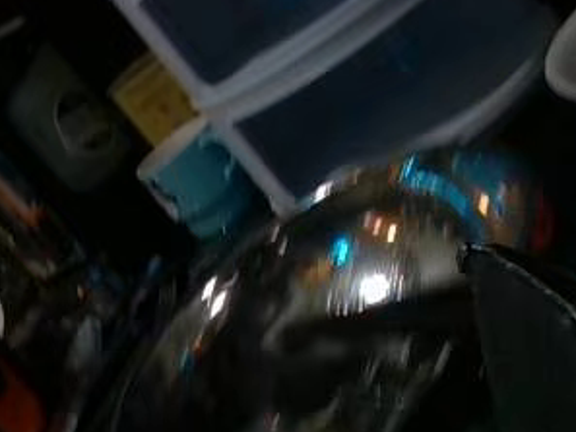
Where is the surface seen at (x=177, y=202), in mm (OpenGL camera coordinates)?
(-96, 13, -671)

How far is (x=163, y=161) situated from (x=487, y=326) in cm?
56.9

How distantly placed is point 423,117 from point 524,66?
6.7 centimetres

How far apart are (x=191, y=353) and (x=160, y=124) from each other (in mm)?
454

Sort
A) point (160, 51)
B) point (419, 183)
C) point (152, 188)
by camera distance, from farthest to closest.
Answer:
point (152, 188), point (160, 51), point (419, 183)

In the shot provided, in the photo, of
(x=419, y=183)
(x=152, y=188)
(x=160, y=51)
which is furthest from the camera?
(x=152, y=188)

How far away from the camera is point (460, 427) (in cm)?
19.6

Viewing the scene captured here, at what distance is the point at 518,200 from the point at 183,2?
0.295 m

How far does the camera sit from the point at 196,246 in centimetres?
67.7

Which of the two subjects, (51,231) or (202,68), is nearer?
(202,68)

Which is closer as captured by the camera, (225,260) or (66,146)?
(225,260)

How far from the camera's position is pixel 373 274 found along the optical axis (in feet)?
0.934

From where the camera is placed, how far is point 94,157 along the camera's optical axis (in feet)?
2.376

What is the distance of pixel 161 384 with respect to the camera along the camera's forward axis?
0.980 ft

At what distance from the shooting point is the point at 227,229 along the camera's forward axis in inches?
26.30

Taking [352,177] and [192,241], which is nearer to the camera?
[352,177]

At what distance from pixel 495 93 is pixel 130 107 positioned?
14.15 inches

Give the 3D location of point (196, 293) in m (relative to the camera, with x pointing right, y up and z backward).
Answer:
(-0.038, -0.031, -0.326)

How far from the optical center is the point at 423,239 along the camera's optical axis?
0.273 m

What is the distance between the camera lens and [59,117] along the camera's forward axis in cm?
71.2

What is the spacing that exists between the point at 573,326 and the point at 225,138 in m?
0.443

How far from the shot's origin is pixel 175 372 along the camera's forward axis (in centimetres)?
30.1

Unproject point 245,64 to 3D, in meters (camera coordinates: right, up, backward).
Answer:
(-0.028, 0.097, -0.494)
